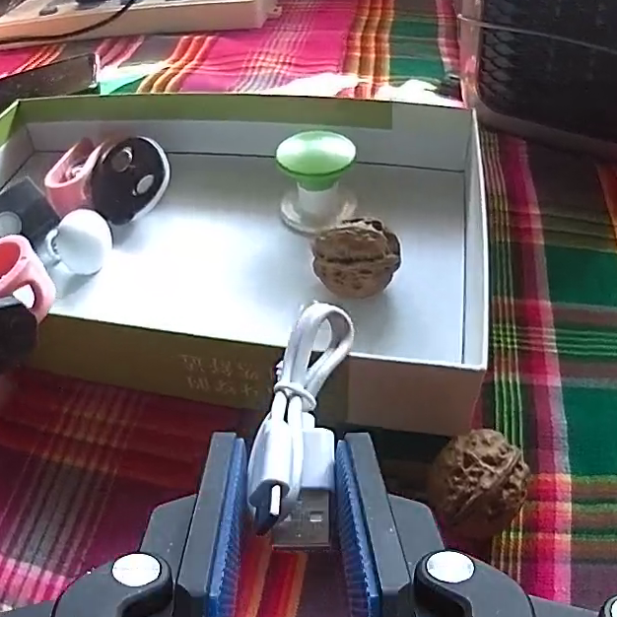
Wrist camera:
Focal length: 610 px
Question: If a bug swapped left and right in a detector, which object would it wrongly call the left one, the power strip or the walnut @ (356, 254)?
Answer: the walnut

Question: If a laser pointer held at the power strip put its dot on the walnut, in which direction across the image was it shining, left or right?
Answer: right

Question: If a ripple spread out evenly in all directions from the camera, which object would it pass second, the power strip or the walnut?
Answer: the power strip

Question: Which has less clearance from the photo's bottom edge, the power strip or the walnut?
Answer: the walnut

